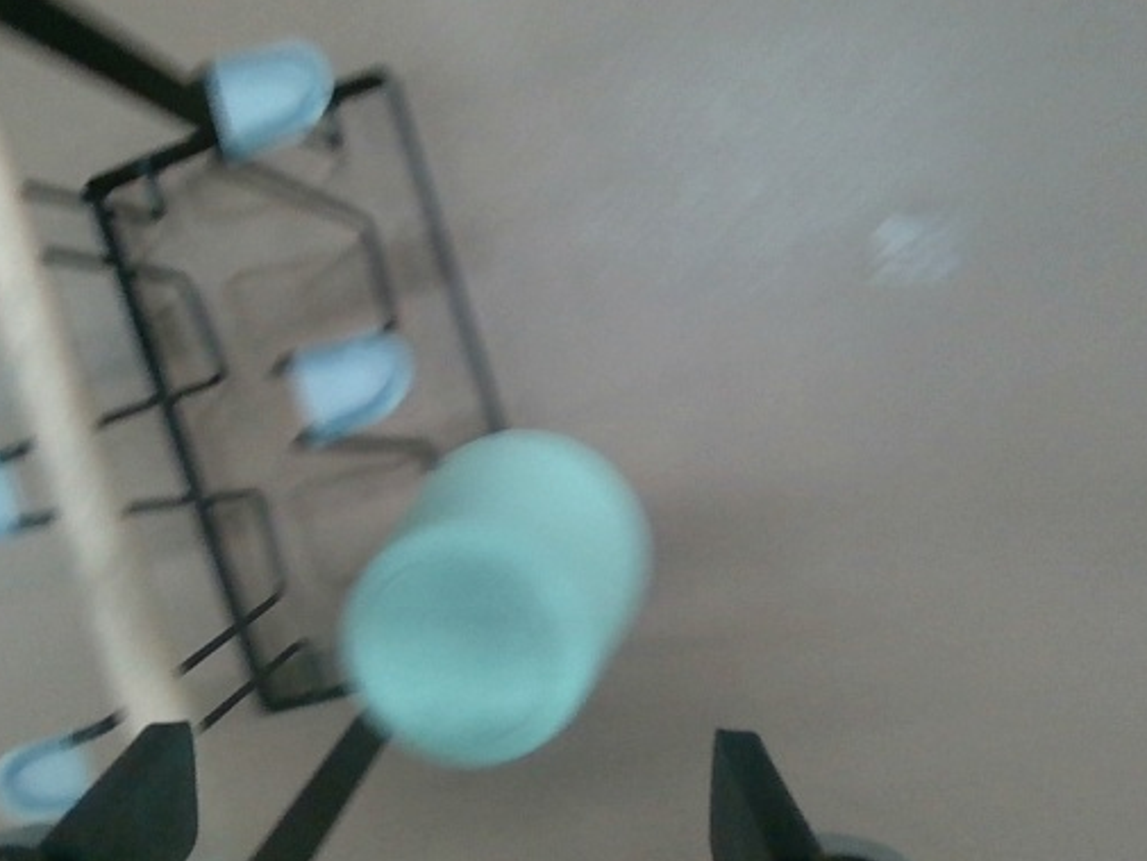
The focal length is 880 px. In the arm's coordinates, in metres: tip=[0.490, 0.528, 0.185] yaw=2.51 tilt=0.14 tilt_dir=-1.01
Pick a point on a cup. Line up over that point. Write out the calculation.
Cup: pixel (496, 598)
Spot straight below the gripper: (492, 677)
Offset right in the image ≈ 0.001 m
Offset up in the image ≈ 0.018 m
Image right, in the arm's axes = (cos(yaw), sin(yaw)) = (cos(2.51), sin(2.51)) = (-0.807, 0.590)
Image up, in the arm's axes = (-sin(yaw), cos(yaw)) = (-0.590, -0.807)
Move = offset right · image right + offset up · image up = 0.001 · (-0.807, 0.590) + 0.018 · (-0.590, -0.807) = (-0.011, -0.014) m
Goal = tip + move = (0.490, 0.528) + (-0.011, -0.014) = (0.479, 0.514) m
Length of the move = √((-0.011)² + (-0.014)²) = 0.018 m
Lined up before the move (within 0.02 m)? 0.018 < 0.02, so yes
